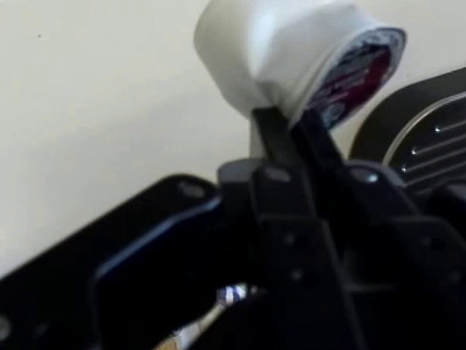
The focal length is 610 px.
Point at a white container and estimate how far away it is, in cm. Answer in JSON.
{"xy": [298, 55], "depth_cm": 16.1}
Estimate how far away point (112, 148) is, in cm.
39.2
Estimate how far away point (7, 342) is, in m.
0.082
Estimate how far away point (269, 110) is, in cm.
16.4
